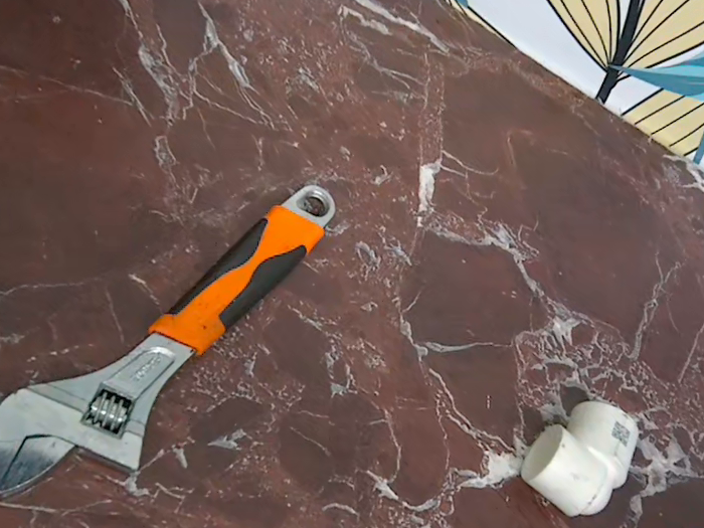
> What's the depth of the white pipe fitting at 582,453 in this frame, in centimeters? No need to be exact.
35 centimetres
> Does the width of the white pipe fitting at 582,453 exceed 8 centimetres?
No
